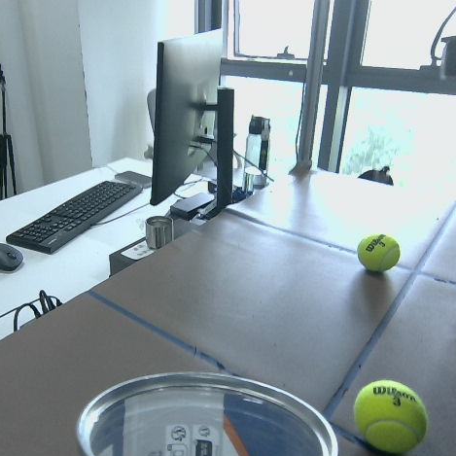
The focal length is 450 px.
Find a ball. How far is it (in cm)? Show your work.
Pixel: (389, 410)
Edges: (366, 439), (414, 392)
Apparent span = √((414 - 366)² + (439 - 392)²) = 67 px
Physical span ≈ 6.7 cm
Distance from the camera = focal length × physical span / apparent span = 450 × 6.7 / 67 = 45.0 cm
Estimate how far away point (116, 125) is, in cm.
242.2
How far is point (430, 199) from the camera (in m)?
1.060
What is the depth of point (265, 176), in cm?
126.4
